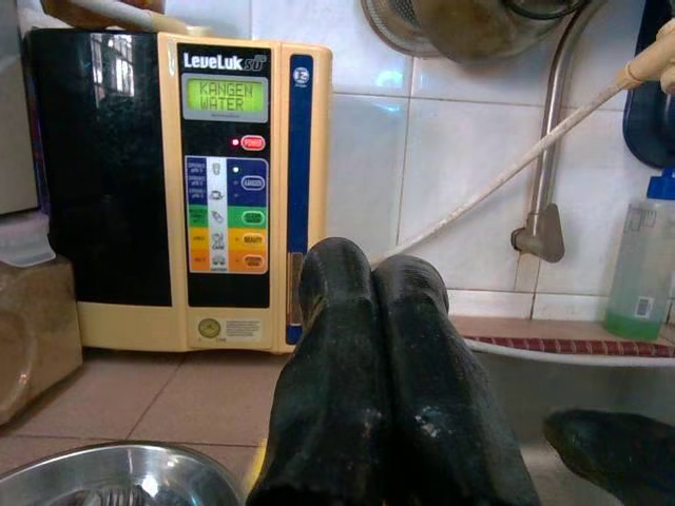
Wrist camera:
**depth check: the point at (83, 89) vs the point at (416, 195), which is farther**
point at (416, 195)

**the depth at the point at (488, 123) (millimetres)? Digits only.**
516

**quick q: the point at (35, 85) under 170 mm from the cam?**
No.

